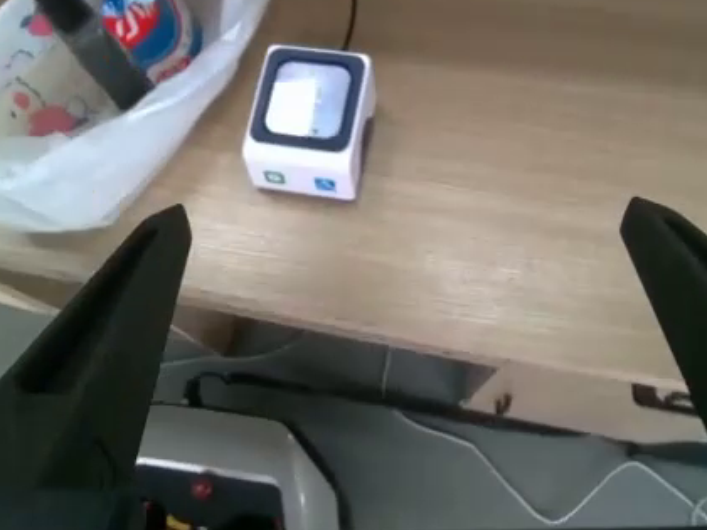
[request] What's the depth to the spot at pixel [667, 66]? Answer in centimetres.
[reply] 51.4
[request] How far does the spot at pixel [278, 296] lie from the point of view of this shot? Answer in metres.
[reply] 0.462
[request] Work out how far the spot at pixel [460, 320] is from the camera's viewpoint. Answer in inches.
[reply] 17.5
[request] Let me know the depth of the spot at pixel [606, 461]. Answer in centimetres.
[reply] 109.0
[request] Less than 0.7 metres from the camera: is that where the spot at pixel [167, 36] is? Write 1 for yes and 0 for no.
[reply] 1
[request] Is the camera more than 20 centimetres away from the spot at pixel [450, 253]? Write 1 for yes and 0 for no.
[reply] 1
